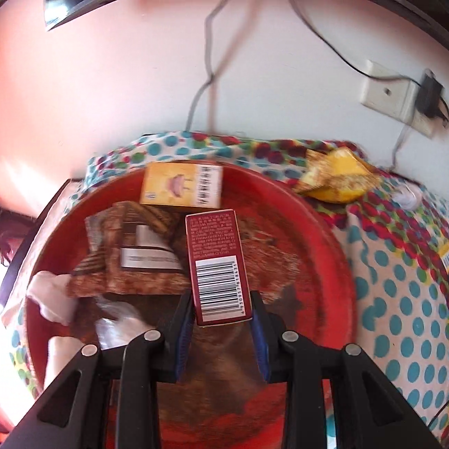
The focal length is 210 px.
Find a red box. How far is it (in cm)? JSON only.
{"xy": [217, 267], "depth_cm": 10.8}
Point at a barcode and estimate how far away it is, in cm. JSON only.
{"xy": [221, 295], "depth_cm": 10.3}
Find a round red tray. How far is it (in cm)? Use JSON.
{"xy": [221, 404], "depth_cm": 13.4}
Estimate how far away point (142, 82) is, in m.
0.300
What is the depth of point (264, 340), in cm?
7.5
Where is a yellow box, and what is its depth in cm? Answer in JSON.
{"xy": [169, 183], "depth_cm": 22.2}
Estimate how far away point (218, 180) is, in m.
0.224
